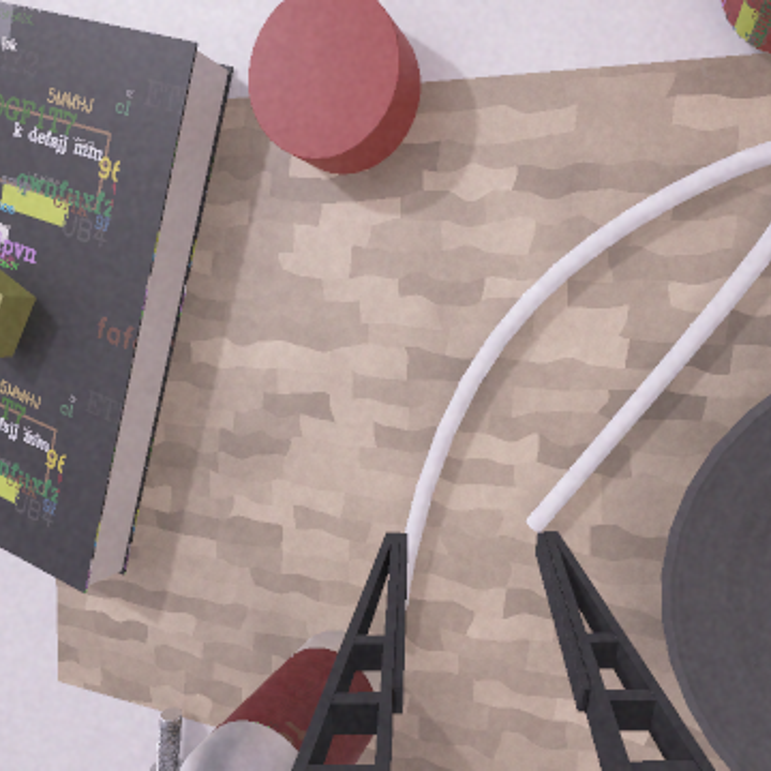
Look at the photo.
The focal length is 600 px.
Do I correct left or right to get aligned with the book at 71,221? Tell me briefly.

For alignment with the book at 71,221, the direction of travel is left.

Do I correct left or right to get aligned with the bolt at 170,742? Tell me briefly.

For alignment with the bolt at 170,742, the direction of travel is left.

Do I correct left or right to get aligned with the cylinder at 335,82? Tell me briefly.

For alignment with the cylinder at 335,82, the direction of travel is left.

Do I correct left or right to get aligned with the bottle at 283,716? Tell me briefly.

For alignment with the bottle at 283,716, the direction of travel is left.

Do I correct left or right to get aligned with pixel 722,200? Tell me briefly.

For alignment with pixel 722,200, the direction of travel is right.

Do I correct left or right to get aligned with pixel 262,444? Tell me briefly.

For alignment with pixel 262,444, the direction of travel is left.

